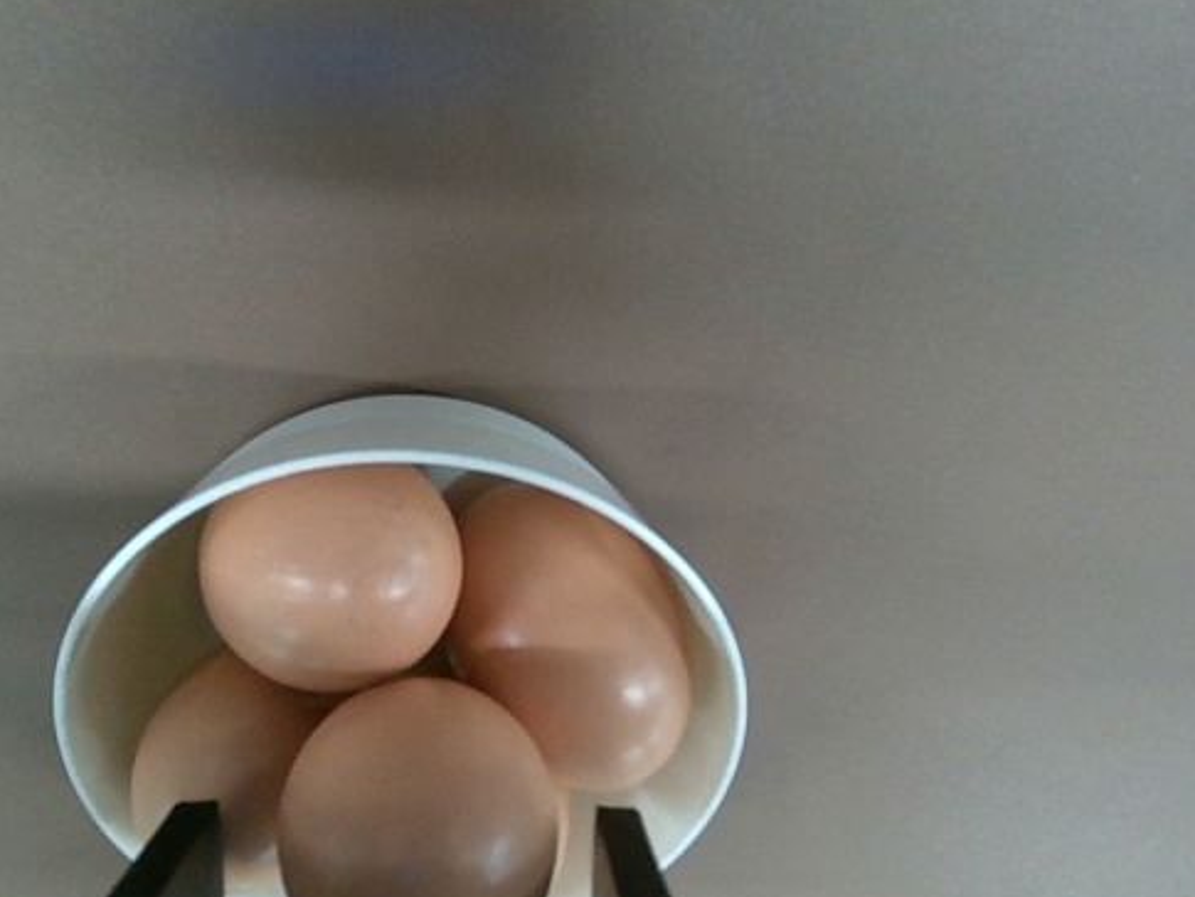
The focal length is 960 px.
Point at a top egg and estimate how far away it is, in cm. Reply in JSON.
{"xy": [420, 826], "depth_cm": 12.9}
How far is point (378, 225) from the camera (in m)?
0.166
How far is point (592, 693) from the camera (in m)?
0.163
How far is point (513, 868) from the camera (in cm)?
13.3
